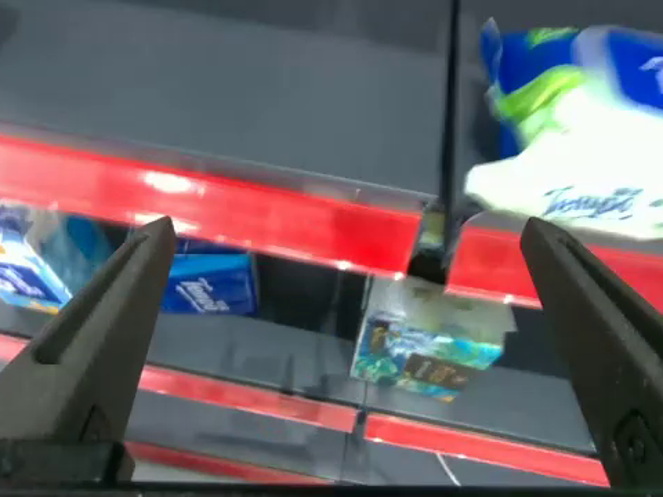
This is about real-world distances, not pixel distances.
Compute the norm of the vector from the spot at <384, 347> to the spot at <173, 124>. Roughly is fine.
34 cm or so.
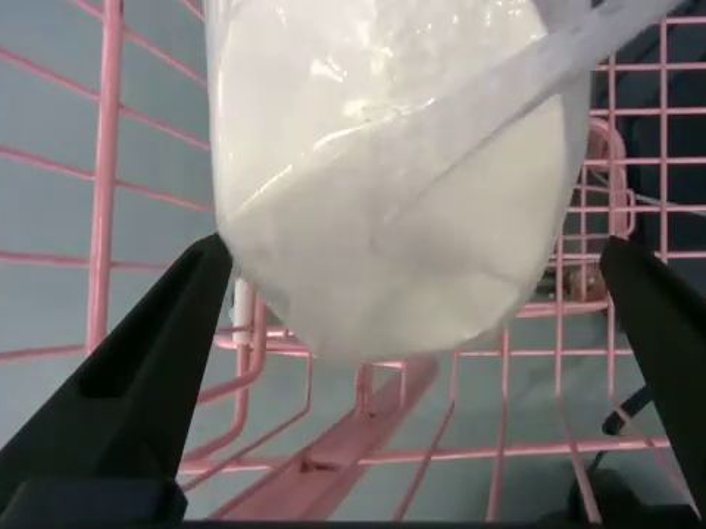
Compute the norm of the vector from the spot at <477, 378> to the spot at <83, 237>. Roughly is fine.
77 cm or so.
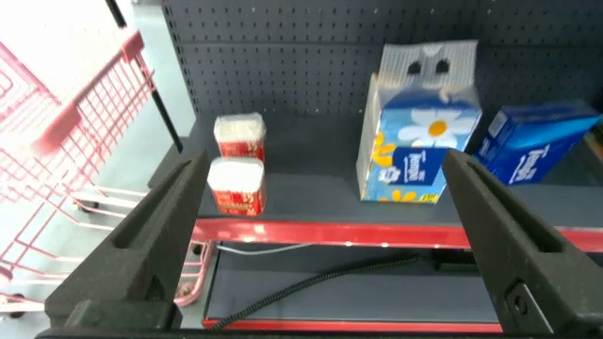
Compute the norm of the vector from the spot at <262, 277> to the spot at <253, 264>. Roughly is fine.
5 cm or so.
